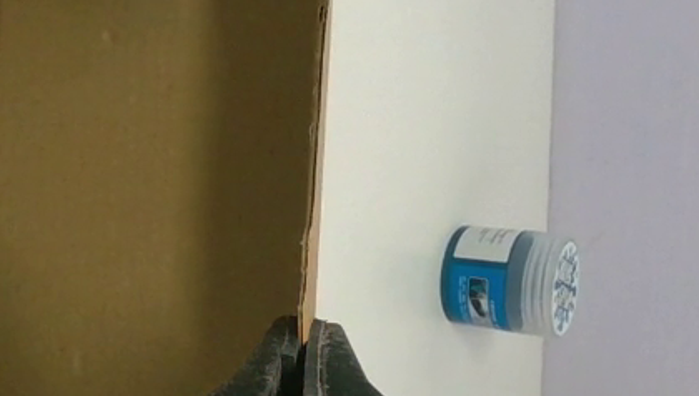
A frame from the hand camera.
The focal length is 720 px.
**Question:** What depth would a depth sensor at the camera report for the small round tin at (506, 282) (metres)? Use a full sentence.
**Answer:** Relative to the camera, the small round tin at (506, 282) sits at a depth of 0.43 m.

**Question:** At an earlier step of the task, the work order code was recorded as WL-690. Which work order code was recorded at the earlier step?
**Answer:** The recorded work order code was WL-690.

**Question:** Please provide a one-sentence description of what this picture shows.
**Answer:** A dark gripper is positioned at the edge of a piece of brown cardboard, with a small blue jar with a translucent lid on the white surface beside it.

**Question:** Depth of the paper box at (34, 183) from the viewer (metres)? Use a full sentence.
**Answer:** The picture puts the paper box at (34, 183) at a depth of 0.20 m.

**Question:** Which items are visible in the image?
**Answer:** The image shows brown cardboard, a blue labelled jar with a translucent lid, a white surface and dark gripper fingers.

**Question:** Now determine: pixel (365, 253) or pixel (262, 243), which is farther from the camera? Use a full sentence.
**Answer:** Comparing pixel (365, 253) with pixel (262, 243), the object at greater depth is pixel (365, 253).

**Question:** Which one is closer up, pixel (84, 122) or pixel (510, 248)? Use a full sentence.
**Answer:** Checking pixel (84, 122) against pixel (510, 248), the one with less depth is pixel (84, 122).

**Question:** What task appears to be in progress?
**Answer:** Gripping a cardboard edge

